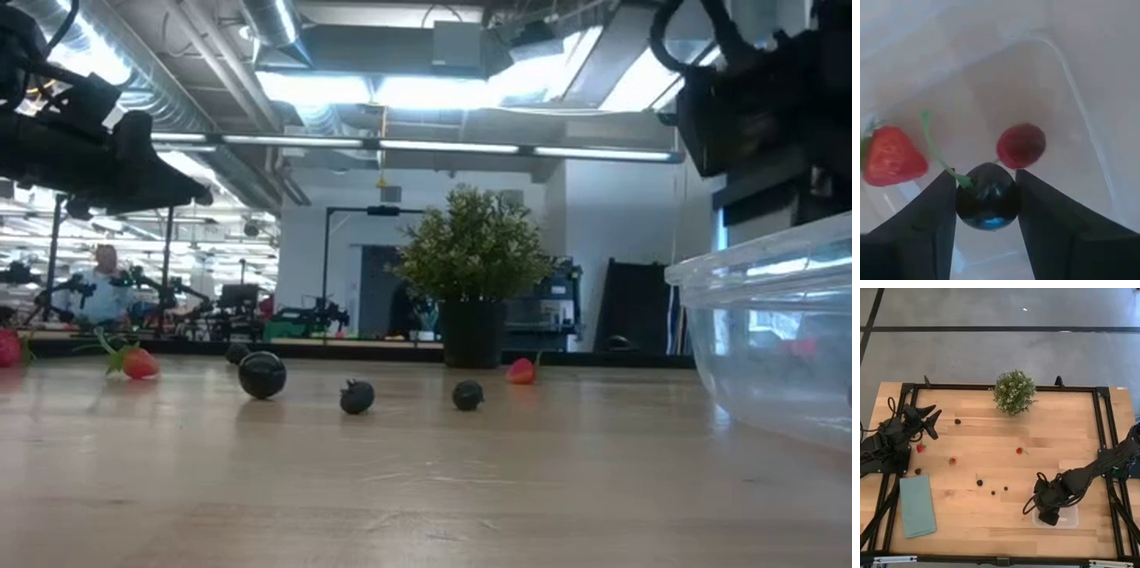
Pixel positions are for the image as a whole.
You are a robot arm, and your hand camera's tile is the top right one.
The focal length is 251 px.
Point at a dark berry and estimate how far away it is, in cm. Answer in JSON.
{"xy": [986, 206], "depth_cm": 9.0}
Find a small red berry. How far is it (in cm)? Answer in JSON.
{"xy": [1021, 145], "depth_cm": 12.3}
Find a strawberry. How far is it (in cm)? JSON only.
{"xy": [893, 156], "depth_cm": 12.7}
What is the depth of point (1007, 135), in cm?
12.6
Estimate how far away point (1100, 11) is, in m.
0.11
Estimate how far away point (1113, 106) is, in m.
0.12
